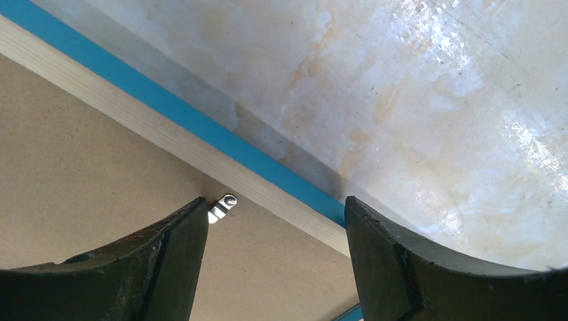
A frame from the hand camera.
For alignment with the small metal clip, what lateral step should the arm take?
0.026 meters to the left
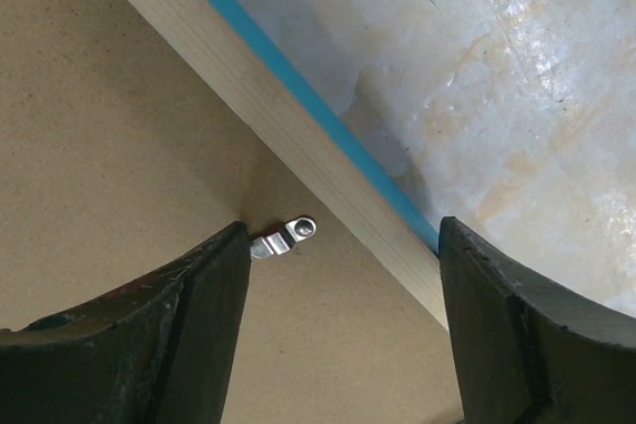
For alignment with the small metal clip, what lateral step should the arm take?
0.022 meters to the left
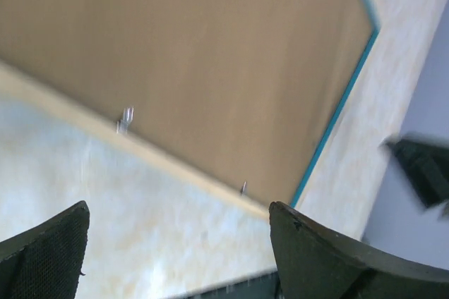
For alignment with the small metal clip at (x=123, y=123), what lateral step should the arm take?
0.045 meters to the left
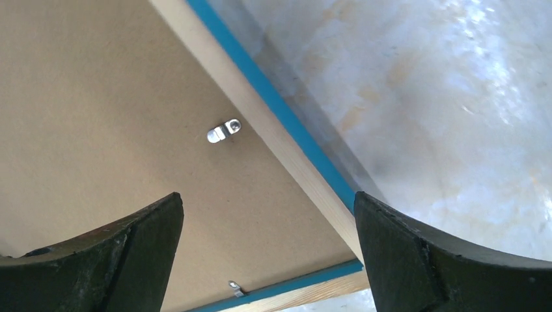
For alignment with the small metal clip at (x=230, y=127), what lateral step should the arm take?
0.024 meters to the left
